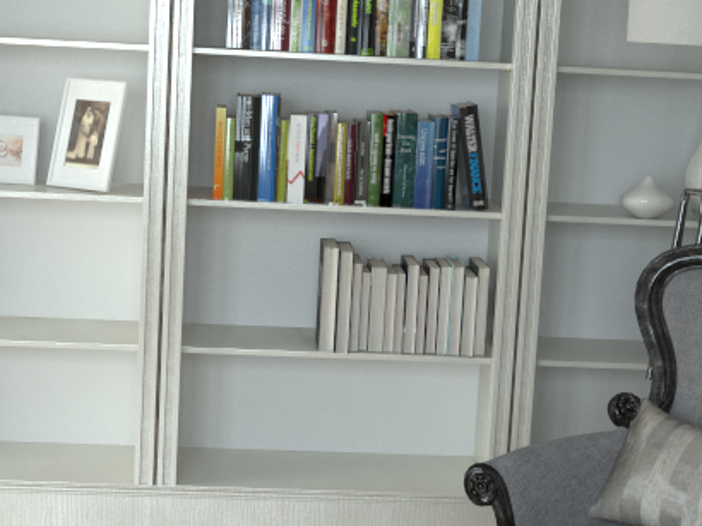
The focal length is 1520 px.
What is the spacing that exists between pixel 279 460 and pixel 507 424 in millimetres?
706

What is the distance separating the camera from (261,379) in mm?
4534

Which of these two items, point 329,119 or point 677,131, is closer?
point 329,119

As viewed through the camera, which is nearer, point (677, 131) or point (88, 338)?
point (88, 338)

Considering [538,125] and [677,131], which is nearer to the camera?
[538,125]

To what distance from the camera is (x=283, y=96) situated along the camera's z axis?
440 cm

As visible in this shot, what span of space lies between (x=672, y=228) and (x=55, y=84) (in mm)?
1865

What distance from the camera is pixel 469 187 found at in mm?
4177

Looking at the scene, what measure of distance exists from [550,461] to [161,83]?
58.0 inches

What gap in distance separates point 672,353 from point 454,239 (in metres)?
1.13

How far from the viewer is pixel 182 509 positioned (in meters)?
4.18

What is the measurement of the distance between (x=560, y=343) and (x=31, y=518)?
159cm

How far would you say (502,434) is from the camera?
13.8ft

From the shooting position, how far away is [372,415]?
4.57 m

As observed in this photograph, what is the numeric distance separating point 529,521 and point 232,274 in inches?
59.6

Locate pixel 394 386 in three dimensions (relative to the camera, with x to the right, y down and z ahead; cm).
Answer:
(13, 37, 457)

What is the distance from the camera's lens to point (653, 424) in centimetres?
334

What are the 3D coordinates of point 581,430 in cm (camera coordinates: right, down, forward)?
(70, 51, 462)

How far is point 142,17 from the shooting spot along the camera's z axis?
4.34m

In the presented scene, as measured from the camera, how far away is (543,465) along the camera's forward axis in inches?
130

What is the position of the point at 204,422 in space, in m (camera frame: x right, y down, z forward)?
(-0.44, 0.48, 4.54)
